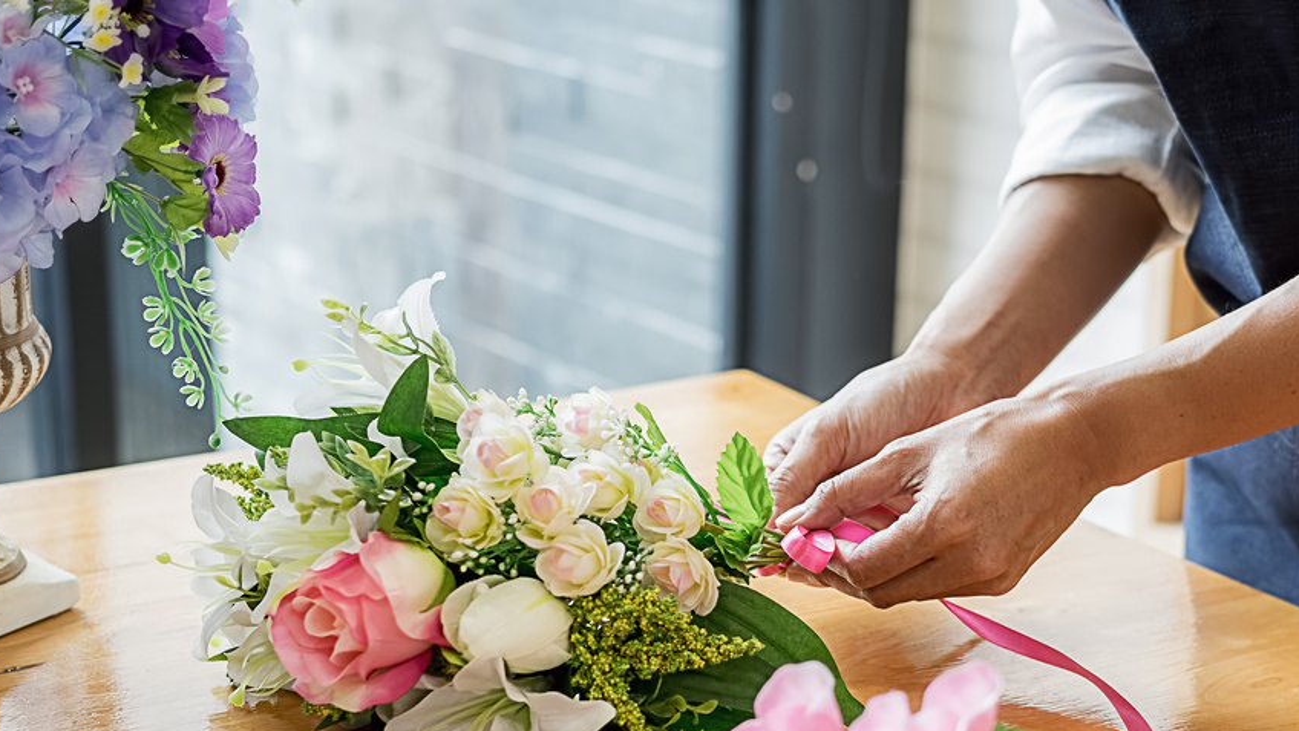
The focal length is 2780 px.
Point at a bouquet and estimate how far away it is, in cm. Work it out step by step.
Position in the image: (489, 567)
Endpoints: (196, 489), (858, 704)
Span in pixels = √((858 − 196)² + (704 − 489)²) = 696 px
Real span ≈ 33.2 cm
Distance = focal length × real span ÷ span in pixels = 2780 × 33.2 ÷ 696 = 132.6 cm
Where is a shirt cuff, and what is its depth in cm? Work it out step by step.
Position in the image: (1109, 144)
Endpoints: (1025, 121), (1200, 172)
Span in pixels = √((1200 − 1025)² + (172 − 121)²) = 182 px
Real span ≈ 11.2 cm
Distance = focal length × real span ÷ span in pixels = 2780 × 11.2 ÷ 182 = 171.1 cm
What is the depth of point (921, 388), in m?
1.612
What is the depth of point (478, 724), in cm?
132.0
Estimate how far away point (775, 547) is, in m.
1.449
